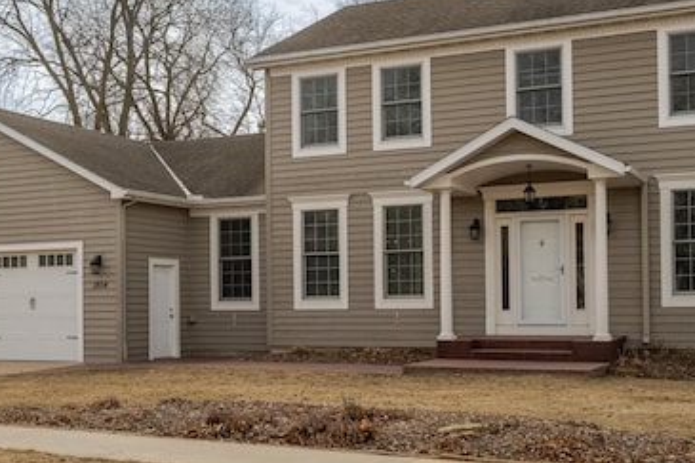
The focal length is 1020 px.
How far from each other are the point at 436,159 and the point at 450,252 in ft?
6.30

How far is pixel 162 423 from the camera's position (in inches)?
427

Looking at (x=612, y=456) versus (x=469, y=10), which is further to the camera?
(x=469, y=10)

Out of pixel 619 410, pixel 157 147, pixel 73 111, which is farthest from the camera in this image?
pixel 73 111

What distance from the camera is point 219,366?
17726 mm

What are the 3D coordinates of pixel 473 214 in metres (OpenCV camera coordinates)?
(2.25, -0.31, 18.12)

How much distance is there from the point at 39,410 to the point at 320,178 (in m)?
8.70

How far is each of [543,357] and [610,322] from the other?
154 centimetres

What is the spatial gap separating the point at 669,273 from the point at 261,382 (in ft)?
22.6

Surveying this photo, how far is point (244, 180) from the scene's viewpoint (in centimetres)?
2193

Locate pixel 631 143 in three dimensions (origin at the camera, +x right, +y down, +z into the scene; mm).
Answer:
(4772, -1473, 16944)

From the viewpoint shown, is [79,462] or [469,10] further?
[469,10]

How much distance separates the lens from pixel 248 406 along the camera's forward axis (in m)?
11.8

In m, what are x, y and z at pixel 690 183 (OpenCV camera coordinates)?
(5.61, -0.78, 16.47)

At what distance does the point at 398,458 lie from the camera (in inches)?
349

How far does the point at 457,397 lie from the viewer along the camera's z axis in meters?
12.8

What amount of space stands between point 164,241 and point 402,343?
557 centimetres

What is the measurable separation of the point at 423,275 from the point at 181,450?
9841mm

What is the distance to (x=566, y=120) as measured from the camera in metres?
17.5

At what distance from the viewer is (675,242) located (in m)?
16.6

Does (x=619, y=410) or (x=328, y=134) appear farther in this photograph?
(x=328, y=134)

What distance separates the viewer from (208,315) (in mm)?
21339

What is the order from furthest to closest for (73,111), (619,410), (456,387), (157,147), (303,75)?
(73,111), (157,147), (303,75), (456,387), (619,410)
